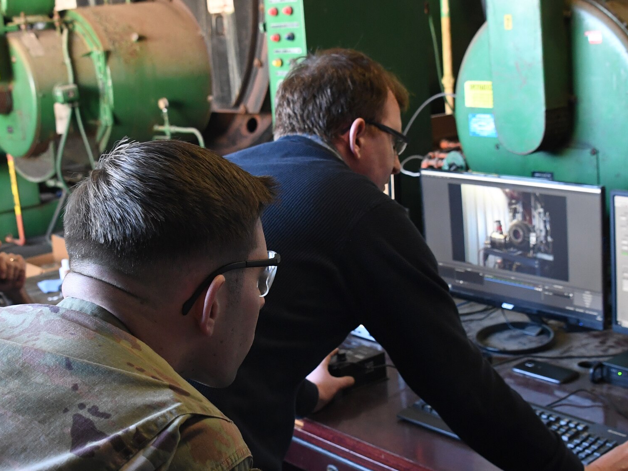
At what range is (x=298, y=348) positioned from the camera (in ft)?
4.45

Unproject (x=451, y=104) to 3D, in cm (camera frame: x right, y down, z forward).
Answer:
(45, -43, 262)

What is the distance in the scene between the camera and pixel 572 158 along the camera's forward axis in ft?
7.06

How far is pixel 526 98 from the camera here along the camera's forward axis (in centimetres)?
209

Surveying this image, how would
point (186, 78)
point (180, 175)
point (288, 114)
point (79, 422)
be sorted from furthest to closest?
point (186, 78) > point (288, 114) > point (180, 175) > point (79, 422)

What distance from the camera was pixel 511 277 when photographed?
79.7 inches

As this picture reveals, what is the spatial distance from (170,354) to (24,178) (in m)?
3.25

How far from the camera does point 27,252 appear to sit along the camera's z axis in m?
3.60

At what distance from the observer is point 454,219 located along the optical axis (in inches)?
84.0

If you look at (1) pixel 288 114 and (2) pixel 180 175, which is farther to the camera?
(1) pixel 288 114

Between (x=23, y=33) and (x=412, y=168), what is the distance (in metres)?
1.57

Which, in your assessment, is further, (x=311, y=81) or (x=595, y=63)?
(x=595, y=63)

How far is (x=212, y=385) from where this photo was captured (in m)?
1.02

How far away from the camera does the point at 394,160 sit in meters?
1.63

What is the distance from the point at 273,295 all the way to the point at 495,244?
0.89 metres

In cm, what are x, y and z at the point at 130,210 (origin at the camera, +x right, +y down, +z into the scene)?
(-20, -3, 86)

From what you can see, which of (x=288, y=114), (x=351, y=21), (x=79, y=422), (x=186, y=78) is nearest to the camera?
(x=79, y=422)

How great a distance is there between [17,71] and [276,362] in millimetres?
2168

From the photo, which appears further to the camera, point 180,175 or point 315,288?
point 315,288

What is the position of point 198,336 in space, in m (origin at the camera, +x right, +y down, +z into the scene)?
(-0.13, 0.12, 0.93)

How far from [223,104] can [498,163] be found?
3.70ft

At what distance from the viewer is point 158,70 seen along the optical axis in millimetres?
3067

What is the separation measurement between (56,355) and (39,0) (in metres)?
2.68
